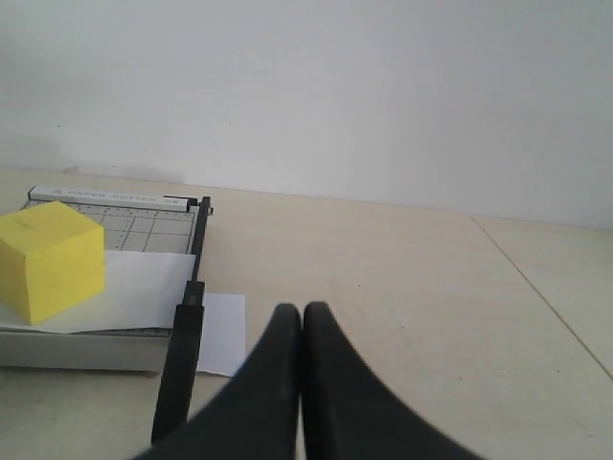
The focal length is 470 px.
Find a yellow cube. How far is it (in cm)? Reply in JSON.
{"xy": [52, 246], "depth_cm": 33.9}
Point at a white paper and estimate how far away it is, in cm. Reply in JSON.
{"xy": [224, 334], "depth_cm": 42.0}
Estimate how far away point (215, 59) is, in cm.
60.4
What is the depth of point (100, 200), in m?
0.519
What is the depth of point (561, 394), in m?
0.422
